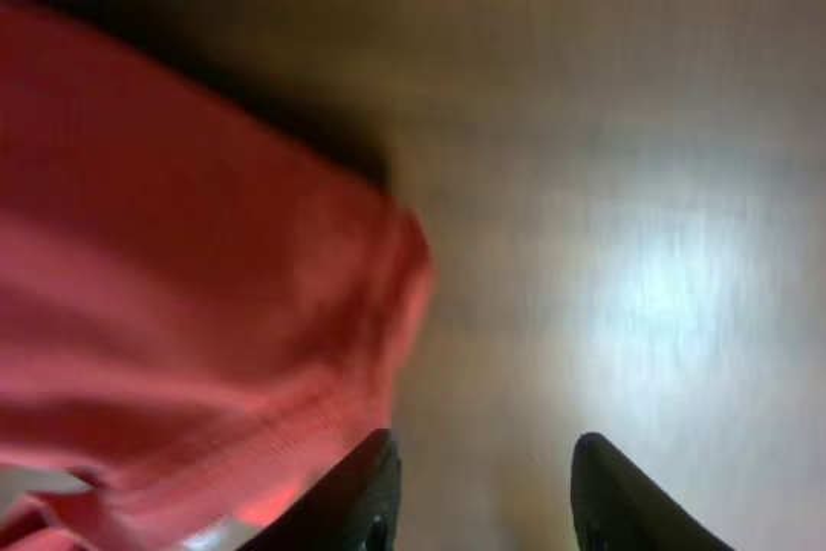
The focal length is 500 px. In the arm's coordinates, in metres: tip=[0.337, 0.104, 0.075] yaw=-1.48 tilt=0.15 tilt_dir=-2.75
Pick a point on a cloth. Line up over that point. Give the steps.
Cloth: at (216, 270)
Where the gripper would land: (474, 239)
Gap right in the picture ≈ -0.072 m
Gap up in the picture ≈ 0.009 m (measured parallel to the ground, though from here the point appears below the landing spot)
Picture right, in the arm's axes = (cos(yaw), sin(yaw)) = (cos(-1.48), sin(-1.48)) = (0.091, -0.996)
Picture up, in the arm's axes = (-sin(yaw), cos(yaw)) = (0.996, 0.091)
Move = gap right × picture right + gap up × picture up = -0.072 × (0.091, -0.996) + 0.009 × (0.996, 0.091) = (0.002, 0.073) m
New position = tip + move = (0.337, 0.104) + (0.002, 0.073) = (0.339, 0.177) m
Length of the move = √(0.002² + 0.073²) = 0.073 m
Lined up to begin with (within 0.02 m)? 0.073 ≥ 0.02, so no
